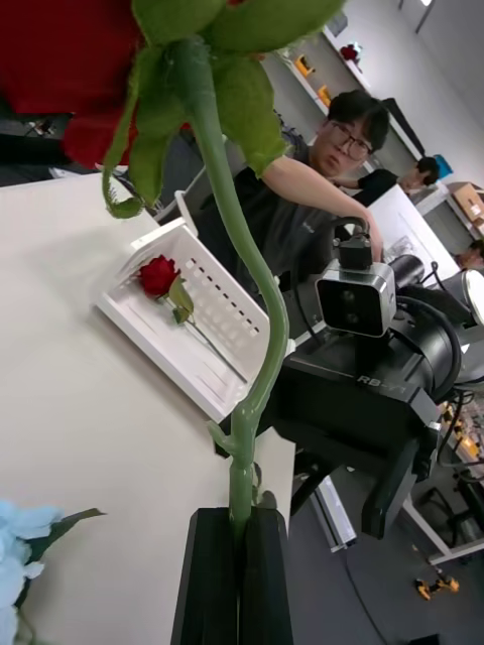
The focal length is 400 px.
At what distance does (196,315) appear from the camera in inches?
33.33

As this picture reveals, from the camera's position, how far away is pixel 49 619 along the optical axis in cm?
34.3

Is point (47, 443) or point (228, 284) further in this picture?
point (228, 284)

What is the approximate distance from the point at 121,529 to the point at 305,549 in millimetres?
1758

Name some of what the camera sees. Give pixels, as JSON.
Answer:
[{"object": "red flower", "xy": [61, 71]}]

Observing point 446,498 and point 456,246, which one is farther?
point 456,246

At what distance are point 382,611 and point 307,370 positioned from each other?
2.438 m

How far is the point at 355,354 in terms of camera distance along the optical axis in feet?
0.899

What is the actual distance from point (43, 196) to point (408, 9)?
5.198 meters

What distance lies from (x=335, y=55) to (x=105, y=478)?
5245 millimetres

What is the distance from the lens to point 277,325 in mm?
105

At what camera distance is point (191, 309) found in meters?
0.768

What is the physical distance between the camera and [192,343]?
0.762 meters

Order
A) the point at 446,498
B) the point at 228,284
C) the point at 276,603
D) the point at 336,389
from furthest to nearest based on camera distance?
the point at 446,498, the point at 228,284, the point at 336,389, the point at 276,603

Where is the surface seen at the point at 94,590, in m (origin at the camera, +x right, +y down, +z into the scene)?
(-0.142, 0.262, 0.382)

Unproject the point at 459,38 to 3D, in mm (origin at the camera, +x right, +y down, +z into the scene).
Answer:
(2342, -3042, 4179)

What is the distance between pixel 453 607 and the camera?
264.0 centimetres

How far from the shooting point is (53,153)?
6.668ft
